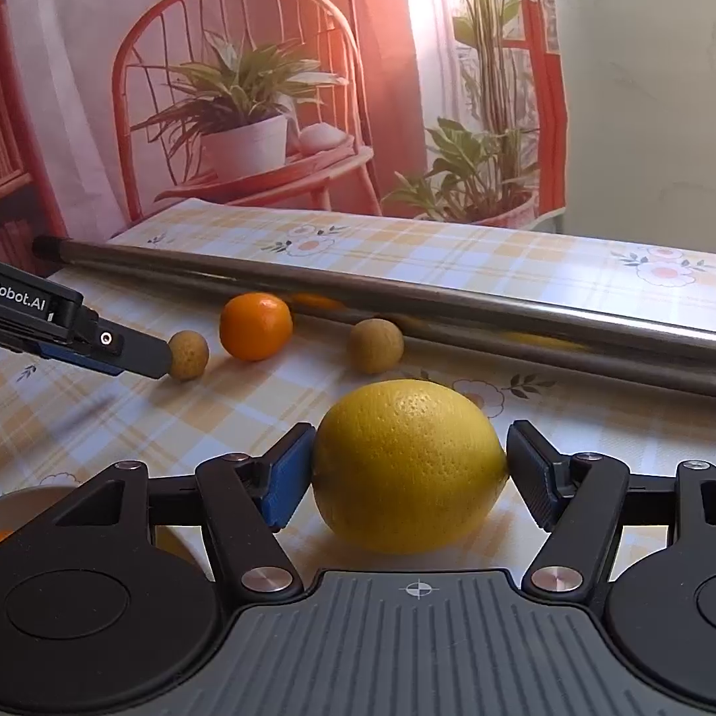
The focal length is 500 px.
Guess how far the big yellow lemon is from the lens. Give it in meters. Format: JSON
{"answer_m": 0.109}

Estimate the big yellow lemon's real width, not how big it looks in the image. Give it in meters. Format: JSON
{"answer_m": 0.048}

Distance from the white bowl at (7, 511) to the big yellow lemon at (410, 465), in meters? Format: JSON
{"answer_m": 0.179}

